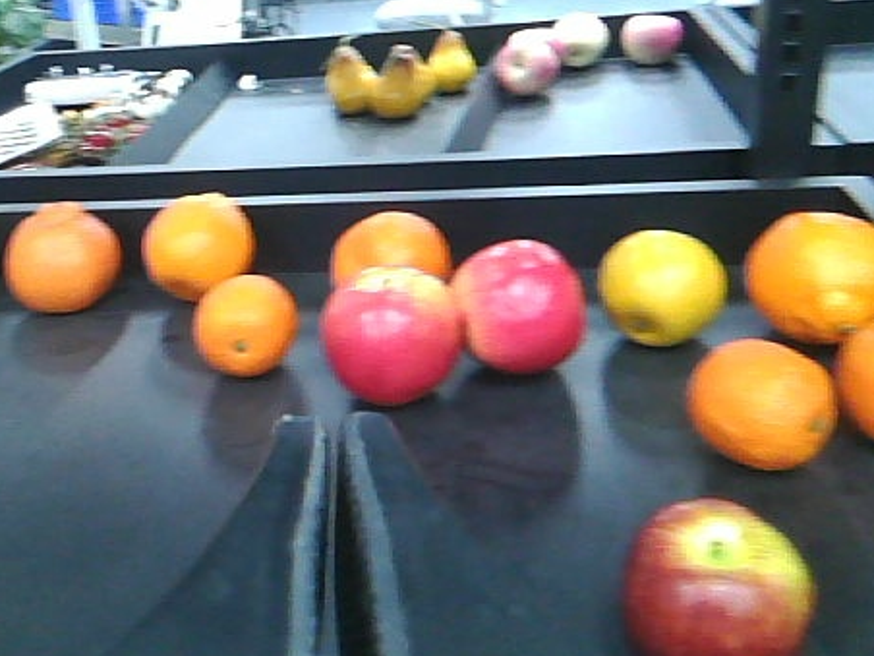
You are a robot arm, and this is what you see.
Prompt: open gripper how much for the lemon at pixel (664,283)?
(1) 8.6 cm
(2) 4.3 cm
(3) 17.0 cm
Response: (1) 8.6 cm

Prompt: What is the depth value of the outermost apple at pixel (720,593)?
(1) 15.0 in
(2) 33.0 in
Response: (1) 15.0 in

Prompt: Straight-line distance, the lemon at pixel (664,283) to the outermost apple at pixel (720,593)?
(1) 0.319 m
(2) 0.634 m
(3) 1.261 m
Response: (1) 0.319 m

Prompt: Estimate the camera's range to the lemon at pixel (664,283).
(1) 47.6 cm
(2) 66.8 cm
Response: (2) 66.8 cm

